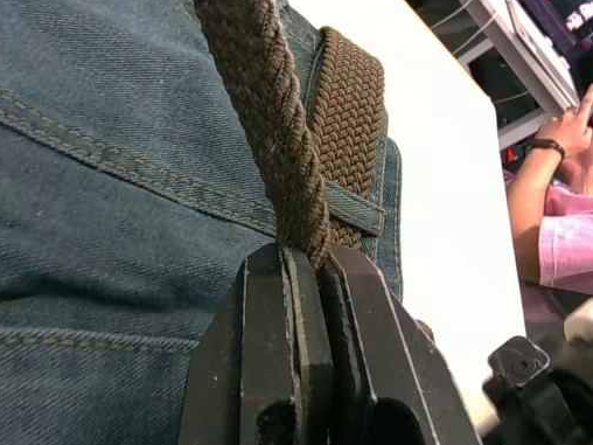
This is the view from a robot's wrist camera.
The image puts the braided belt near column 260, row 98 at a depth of 7.8cm.
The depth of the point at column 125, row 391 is 12.5cm.
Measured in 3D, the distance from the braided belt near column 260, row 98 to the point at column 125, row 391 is 9.3cm.
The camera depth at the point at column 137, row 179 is 16.0cm.
